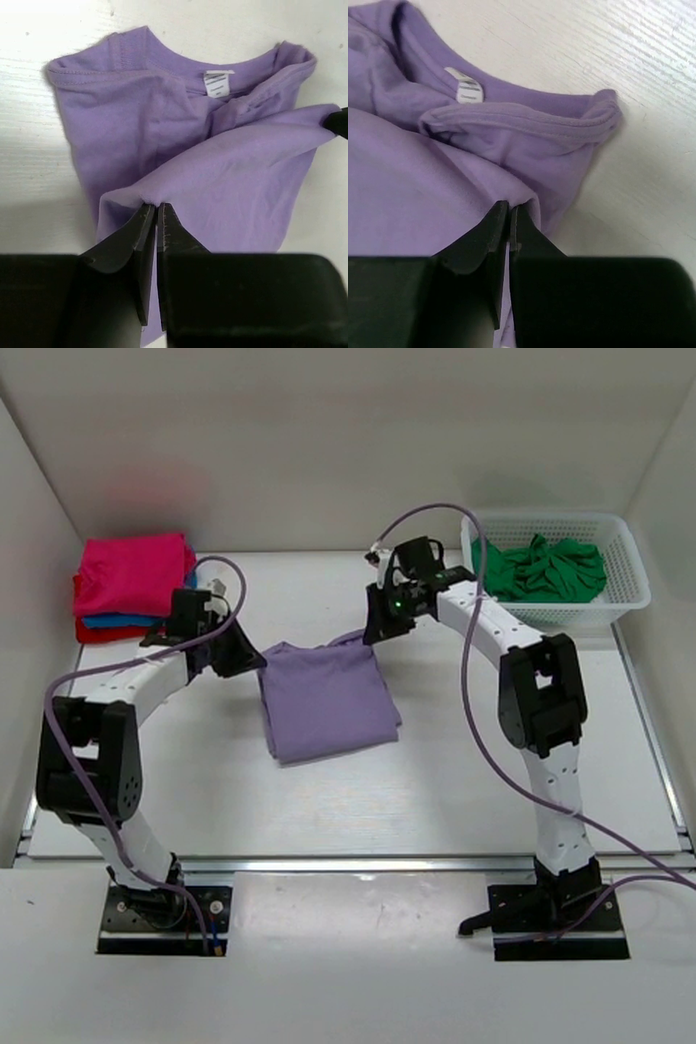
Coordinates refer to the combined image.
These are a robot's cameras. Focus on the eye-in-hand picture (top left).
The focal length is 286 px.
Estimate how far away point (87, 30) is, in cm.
18.6
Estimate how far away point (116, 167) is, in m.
0.213
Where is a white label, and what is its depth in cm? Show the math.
Position in the image: (218, 81)
Endpoints: (219, 70), (219, 97)
Apparent size = 97 - 70 = 27 px
Real size ≈ 2.3 cm
Depth = focal length · real size / apparent size = 286 · 2.3 / 27 = 24.4 cm
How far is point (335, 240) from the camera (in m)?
0.495
